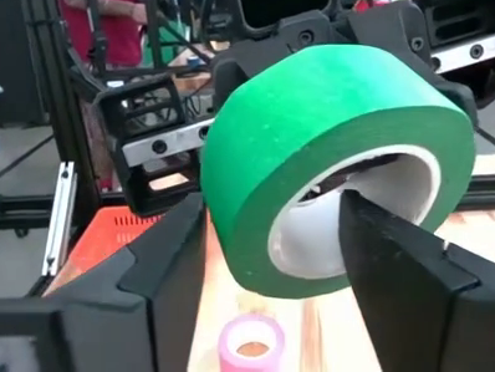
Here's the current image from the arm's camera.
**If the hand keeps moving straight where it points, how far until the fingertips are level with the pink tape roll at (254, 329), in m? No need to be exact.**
About 0.19 m

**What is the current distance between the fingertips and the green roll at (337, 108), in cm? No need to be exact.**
About 4 cm

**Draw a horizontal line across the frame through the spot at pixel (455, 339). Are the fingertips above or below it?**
Above

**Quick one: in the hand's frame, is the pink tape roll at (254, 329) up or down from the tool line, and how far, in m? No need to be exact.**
0.23 m down

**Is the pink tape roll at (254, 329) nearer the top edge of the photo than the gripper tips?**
No

